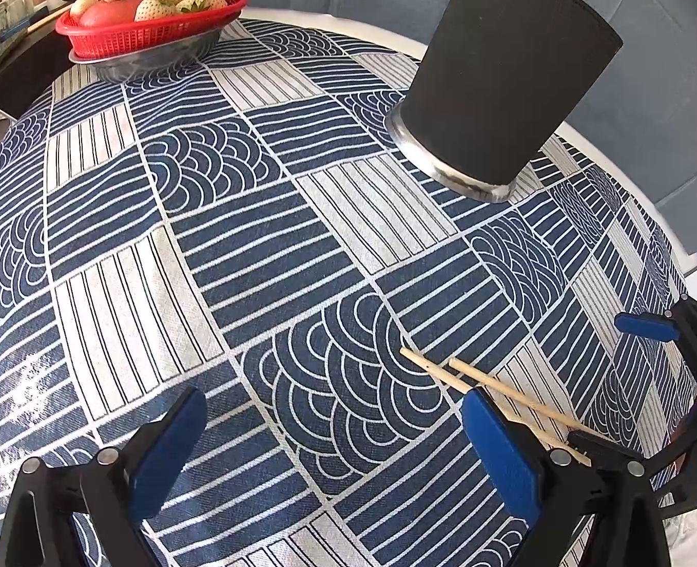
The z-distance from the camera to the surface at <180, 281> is 0.131 m.
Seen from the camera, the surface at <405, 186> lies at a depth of 0.192 m.
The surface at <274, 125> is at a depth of 0.192 m.
